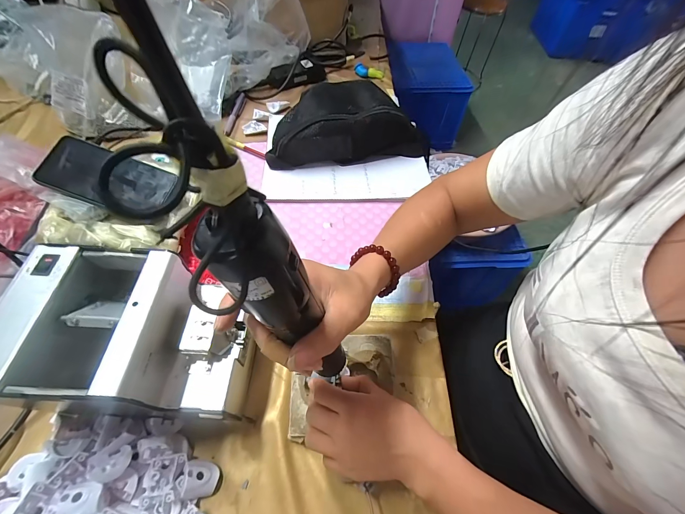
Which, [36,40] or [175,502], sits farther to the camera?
[36,40]

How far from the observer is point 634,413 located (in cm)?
19.0

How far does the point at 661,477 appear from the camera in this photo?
17.9 centimetres

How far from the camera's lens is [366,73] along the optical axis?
77.1 centimetres

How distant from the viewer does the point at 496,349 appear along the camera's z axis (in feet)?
1.201

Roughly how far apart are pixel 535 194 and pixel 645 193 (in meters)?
0.079

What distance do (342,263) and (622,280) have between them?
314mm

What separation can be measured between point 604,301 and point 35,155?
724 millimetres

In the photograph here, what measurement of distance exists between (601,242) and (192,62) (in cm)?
81.6

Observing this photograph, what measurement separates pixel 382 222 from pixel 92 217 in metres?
0.409

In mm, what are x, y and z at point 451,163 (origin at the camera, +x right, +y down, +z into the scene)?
(355, -304, 998)

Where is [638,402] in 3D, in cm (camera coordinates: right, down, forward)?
(18.2, 8.9, 18.9)

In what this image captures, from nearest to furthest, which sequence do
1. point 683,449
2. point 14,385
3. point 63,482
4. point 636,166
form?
point 683,449
point 636,166
point 14,385
point 63,482

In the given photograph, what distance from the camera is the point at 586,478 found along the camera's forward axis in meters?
0.268

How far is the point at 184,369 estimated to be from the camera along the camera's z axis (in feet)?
0.937

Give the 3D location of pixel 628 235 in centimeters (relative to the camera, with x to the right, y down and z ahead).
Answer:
(18.5, -1.4, 19.9)

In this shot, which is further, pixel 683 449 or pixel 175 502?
pixel 175 502

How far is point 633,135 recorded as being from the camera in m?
0.193

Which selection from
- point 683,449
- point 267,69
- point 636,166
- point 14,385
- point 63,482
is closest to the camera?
point 683,449

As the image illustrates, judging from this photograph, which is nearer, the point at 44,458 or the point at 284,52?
the point at 44,458

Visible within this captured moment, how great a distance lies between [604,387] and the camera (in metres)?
0.203

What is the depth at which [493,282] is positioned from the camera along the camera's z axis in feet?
3.435

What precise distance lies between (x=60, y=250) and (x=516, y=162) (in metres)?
0.418
